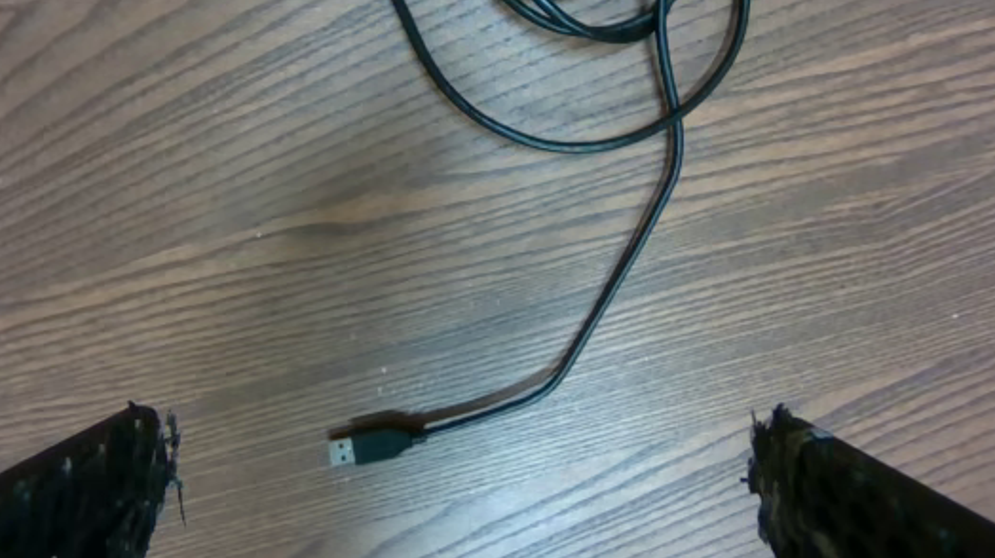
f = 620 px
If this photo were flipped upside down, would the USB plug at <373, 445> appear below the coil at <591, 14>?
no

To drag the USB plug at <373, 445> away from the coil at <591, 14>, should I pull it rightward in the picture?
no

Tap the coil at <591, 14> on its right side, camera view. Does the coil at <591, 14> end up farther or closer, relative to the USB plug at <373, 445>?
closer

